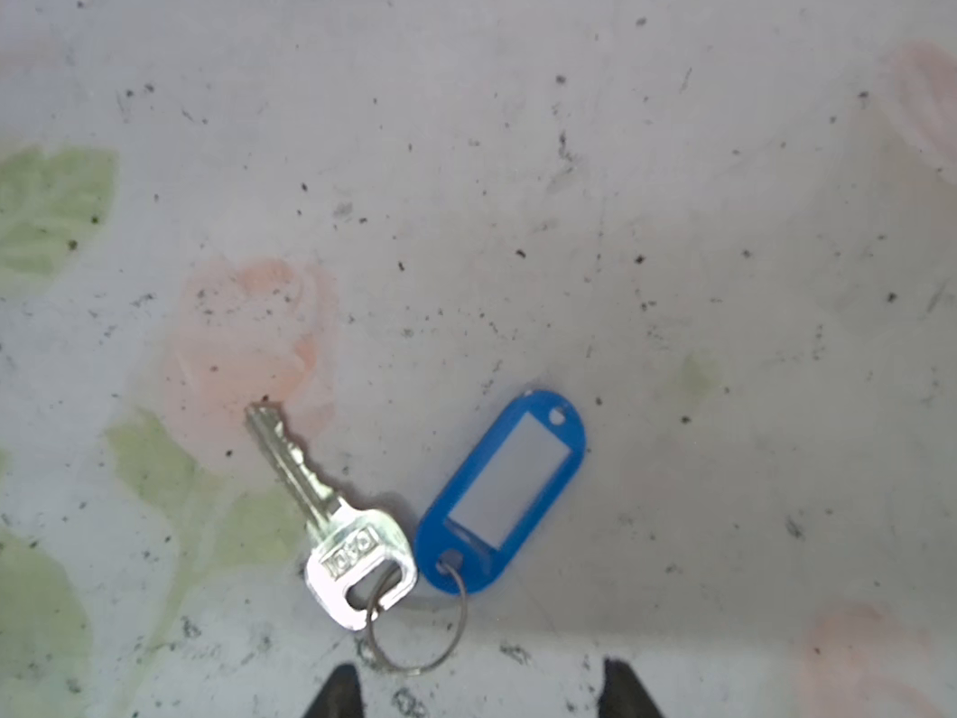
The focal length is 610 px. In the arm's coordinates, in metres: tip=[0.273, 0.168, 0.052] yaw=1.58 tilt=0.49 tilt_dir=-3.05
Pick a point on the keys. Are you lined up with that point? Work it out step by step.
Keys: at (359, 561)
Spot straight below the gripper: (481, 590)
Error right in the image ≈ -0.028 m
Error up in the image ≈ 0.005 m
Image right, in the arm's axes = (cos(yaw), sin(yaw)) = (cos(1.58), sin(1.58)) = (-0.009, 1.000)
Image up, in the arm's axes = (-sin(yaw), cos(yaw)) = (-1.000, -0.009)
Move = error right * image right + error up * image up = -0.028 * (-0.009, 1.000) + 0.005 * (-1.000, -0.009) = (-0.005, -0.028) m
Goal = tip + move = (0.273, 0.168) + (-0.005, -0.028) = (0.268, 0.140) m
Distance to move = sqrt((-0.005)^2 + (-0.028)^2) = 0.028 m
Lined up (within 0.02 m)? 0.028 >= 0.02, so no
